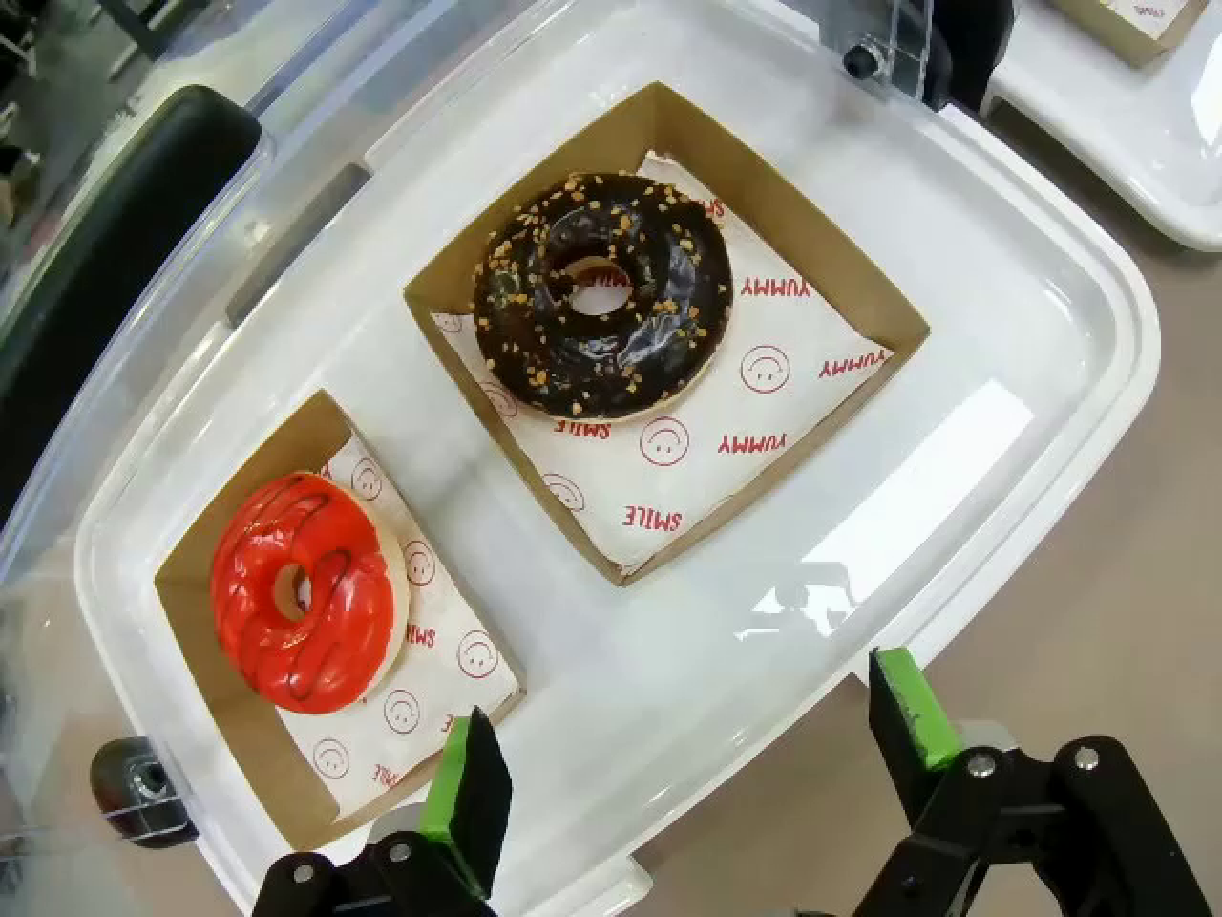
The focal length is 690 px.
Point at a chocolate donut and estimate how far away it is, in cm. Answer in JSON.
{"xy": [566, 362], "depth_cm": 22.7}
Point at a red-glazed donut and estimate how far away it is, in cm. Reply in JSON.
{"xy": [316, 663], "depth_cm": 23.8}
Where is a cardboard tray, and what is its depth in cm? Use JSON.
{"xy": [655, 119], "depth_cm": 24.6}
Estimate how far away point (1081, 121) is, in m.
0.218
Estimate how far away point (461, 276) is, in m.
0.251
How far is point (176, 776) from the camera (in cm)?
25.3
